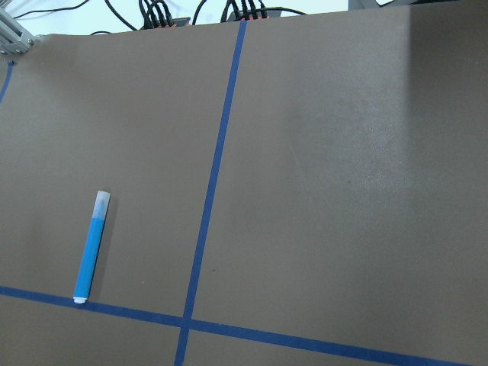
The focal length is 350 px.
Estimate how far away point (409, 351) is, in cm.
31.1
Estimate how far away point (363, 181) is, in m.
0.374
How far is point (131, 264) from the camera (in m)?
0.411
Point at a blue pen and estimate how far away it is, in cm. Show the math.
Position in the image: (87, 268)
Endpoints: (79, 303), (105, 192)
Span in the image = sqrt((105 - 79)**2 + (303 - 192)**2) = 114 px
True span ~ 13.2 cm
Depth = focal length * true span / span in the image = 350 * 13.2 / 114 = 40.5 cm
